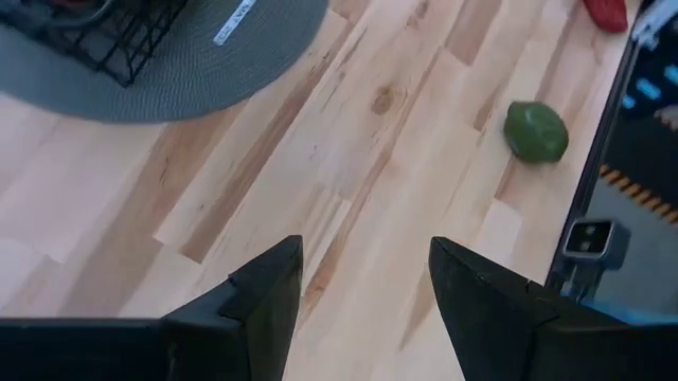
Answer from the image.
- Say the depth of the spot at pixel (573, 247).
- roughly 14.0 inches
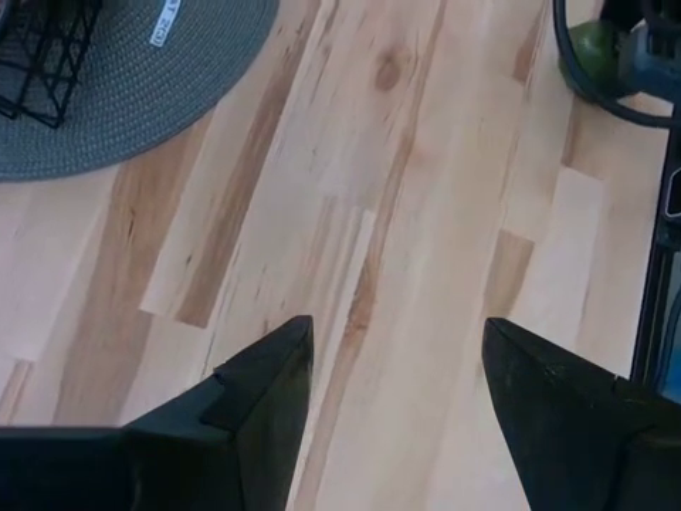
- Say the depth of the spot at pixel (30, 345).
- roughly 11.3 inches
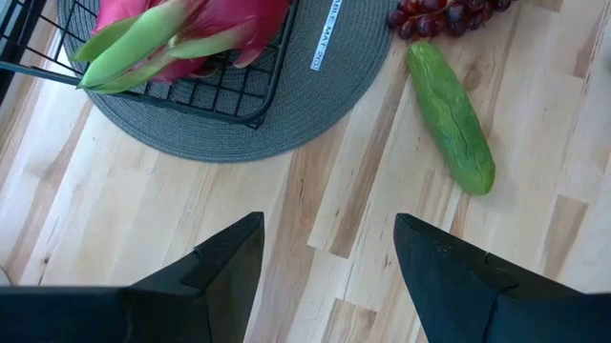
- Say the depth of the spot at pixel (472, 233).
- roughly 12.1 inches
